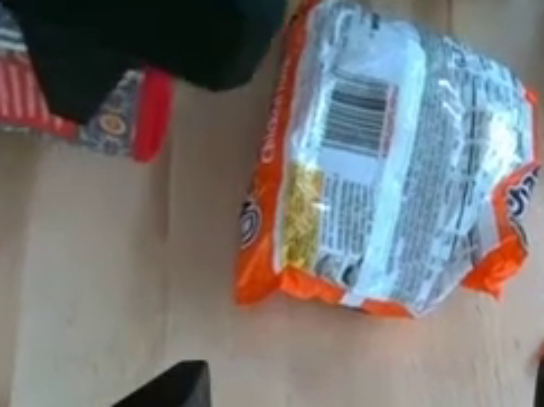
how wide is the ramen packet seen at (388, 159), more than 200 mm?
No
